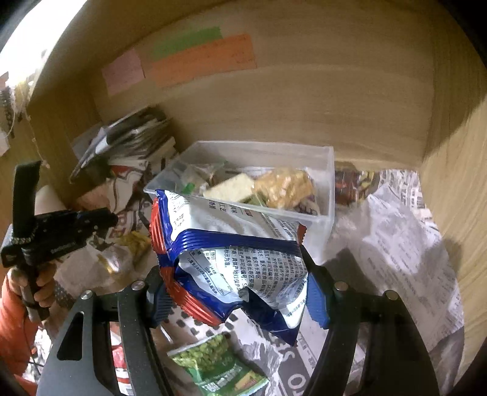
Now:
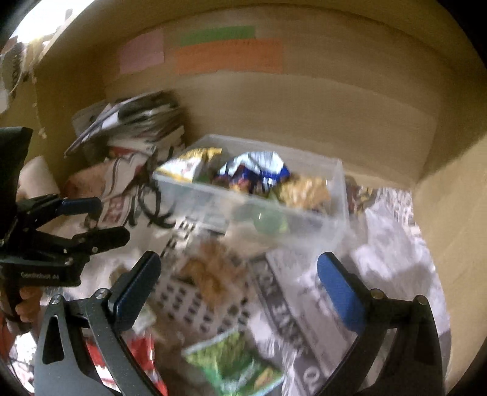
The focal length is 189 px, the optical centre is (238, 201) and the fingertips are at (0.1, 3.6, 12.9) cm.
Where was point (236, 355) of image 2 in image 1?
[218, 357]
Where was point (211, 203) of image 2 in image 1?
[197, 212]
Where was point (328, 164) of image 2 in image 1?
[321, 154]
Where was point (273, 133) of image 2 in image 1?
[259, 129]
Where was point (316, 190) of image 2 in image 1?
[297, 185]
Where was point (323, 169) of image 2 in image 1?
[316, 159]
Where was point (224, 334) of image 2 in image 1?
[210, 337]
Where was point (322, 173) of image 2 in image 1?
[315, 164]
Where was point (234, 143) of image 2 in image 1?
[222, 145]
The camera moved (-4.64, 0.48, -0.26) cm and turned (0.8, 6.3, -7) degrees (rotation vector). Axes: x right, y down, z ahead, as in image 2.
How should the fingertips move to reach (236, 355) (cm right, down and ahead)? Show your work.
Same point in image 1: (218, 357)
Lens distortion: too large to triangulate
Depth by eye ≈ 12.2 cm
Right of the camera ≈ -0.2 cm
Down from the camera ≈ 13.3 cm
From the fingertips = (right, down, depth) − fingertips = (-0.2, 13.3, 12.2) − (0.1, 3.6, 12.9) = (-0.3, 9.7, -0.7) cm
Would closing now pinch that exact spot? no
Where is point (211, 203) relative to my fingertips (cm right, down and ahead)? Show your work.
Same point in image 1: (197, 212)
Lens distortion: small
With the camera's turn undone = (197, 212) rotated by (-0.8, -6.3, 7) degrees = (173, 208)
Shift in x = 173 − 211 = -38 px
Pixels from centre = 173 − 238 = -65 px
Depth = (focal length × move right − pixels from centre × move ahead) / shift = (189 × (-4.64) − (-65) × (-0.26)) / (-38) = (-876.96 − 16.9) / (-38) = -893.86 / (-38) = 23.5 cm
Right of the camera = (x − centre x) × depth / focal length = (211 − 238) × 23.5 / 189 = -3.4 cm
Down from the camera = (y − centre y) × depth / focal length = (203 − 201) × 23.5 / 189 = 0.2 cm
From the fingertips = (right, down, depth) − fingertips = (-3.4, 0.2, 23.5) − (0.1, 3.6, 12.9) = (-3.5, -3.4, 10.6) cm
Would closing now pinch that exact spot? no
